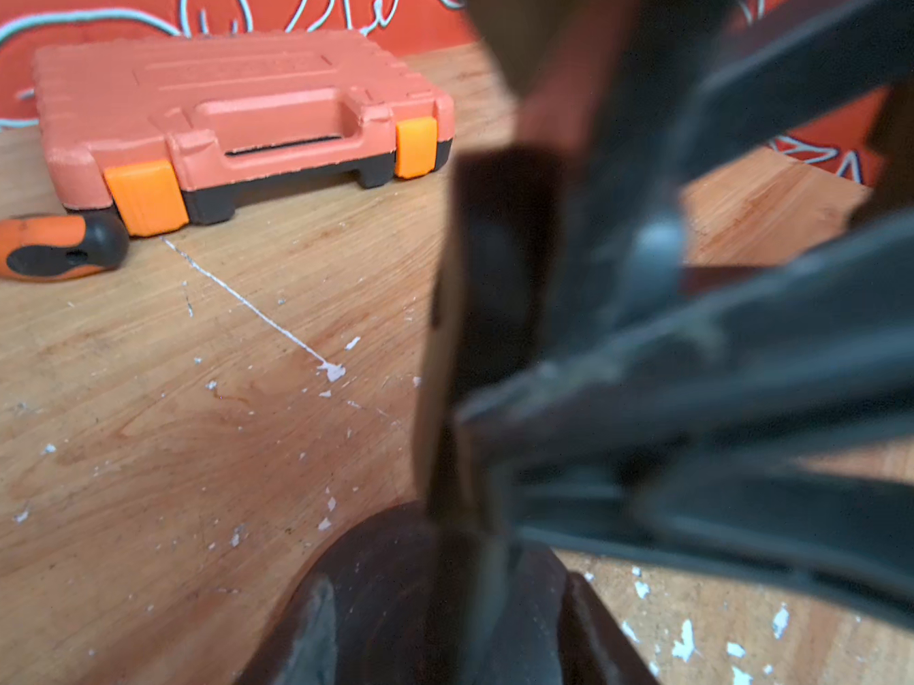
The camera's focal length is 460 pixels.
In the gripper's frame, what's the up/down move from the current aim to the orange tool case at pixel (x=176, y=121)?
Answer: 2.8 in up
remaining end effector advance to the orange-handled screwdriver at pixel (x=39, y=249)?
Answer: approximately 6.8 in
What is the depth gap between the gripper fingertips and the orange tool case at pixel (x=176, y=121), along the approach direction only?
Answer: approximately 9.7 in
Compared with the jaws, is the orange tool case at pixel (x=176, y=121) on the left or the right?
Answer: left
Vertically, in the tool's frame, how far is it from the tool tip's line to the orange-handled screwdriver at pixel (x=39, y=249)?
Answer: 0.7 in up
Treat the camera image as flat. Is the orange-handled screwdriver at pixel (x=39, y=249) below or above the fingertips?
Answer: above
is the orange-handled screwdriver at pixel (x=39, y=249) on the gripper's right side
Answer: no
